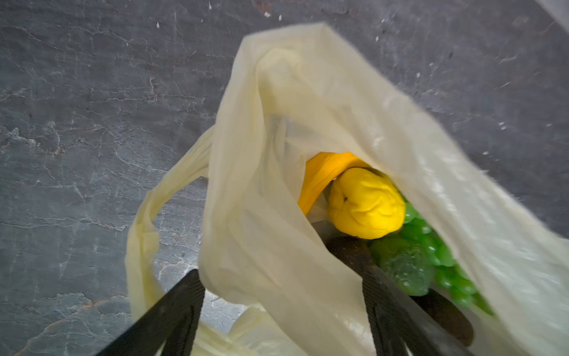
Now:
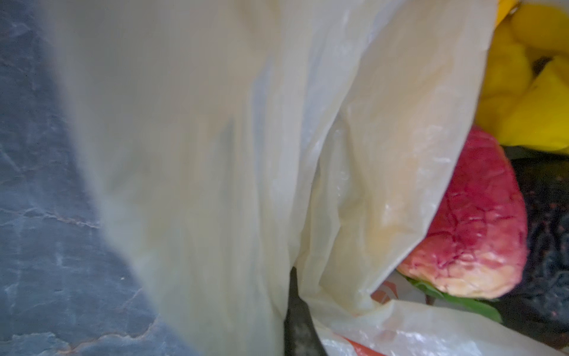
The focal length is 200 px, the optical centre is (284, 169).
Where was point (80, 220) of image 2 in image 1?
[111, 225]
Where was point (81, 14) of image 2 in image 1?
[130, 121]
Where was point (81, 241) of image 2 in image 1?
[110, 238]
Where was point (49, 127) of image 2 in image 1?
[103, 175]
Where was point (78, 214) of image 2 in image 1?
[111, 222]
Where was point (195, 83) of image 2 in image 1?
[185, 156]
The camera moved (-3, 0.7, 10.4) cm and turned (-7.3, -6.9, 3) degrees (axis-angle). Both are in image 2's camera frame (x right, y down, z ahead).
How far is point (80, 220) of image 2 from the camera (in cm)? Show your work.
Same point in image 1: (111, 225)
Lens distortion: small
With the camera's turn undone = (111, 225) rotated by (7.3, 6.9, -3) degrees = (155, 202)
Shift in x = 155 - 80 = 75 px
Pixels from centre = 155 - 284 = -129 px
Depth = (focal length * move right - pixels from centre * move ahead) / shift = (200 * (-3) - (-129) * 10.4) / 75 = (-600 - (-1341.6)) / 75 = 741.6 / 75 = 9.9 cm
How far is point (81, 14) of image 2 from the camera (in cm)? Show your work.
Same point in image 1: (130, 121)
Lens distortion: small, but non-square pixels can throw off triangulation
Depth by eye ≈ 9.1 cm
